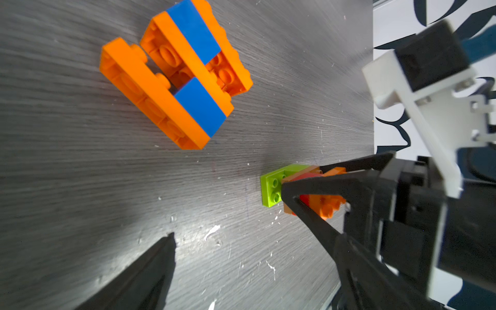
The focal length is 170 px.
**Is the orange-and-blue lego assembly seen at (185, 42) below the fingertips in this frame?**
Nope

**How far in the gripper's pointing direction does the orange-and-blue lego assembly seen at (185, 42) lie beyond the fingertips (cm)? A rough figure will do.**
6 centimetres

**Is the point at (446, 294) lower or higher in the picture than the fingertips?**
Lower

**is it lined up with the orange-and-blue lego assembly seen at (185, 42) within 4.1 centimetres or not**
Nope

